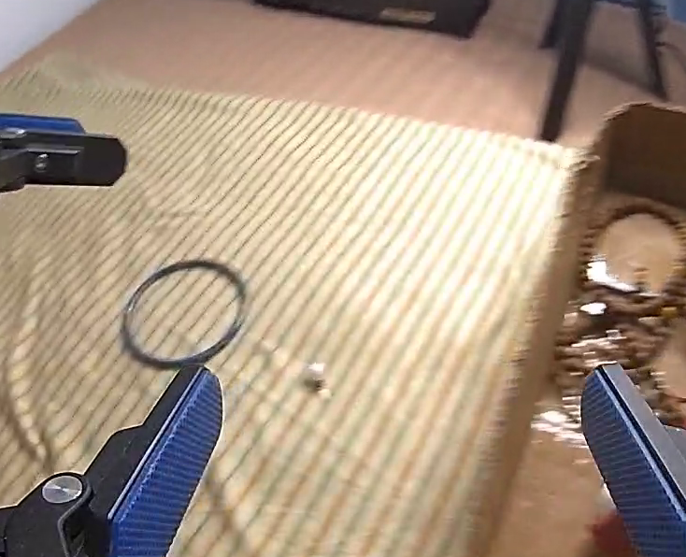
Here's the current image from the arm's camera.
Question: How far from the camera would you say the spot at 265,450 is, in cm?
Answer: approx. 24.5 cm

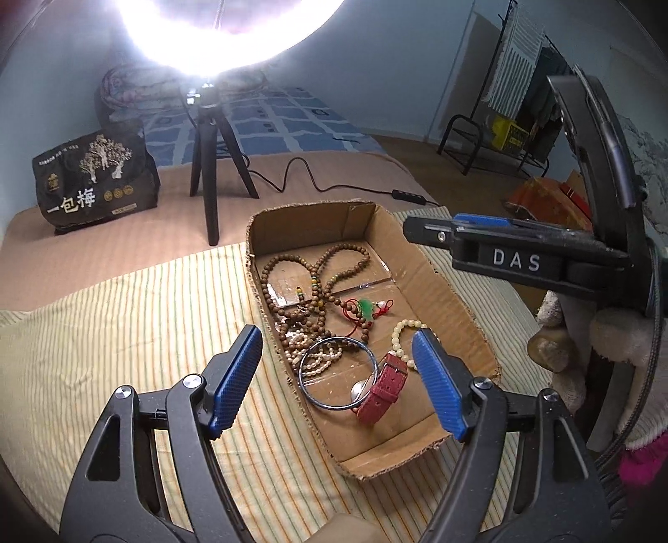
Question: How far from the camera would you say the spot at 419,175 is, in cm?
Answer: approx. 139.4 cm

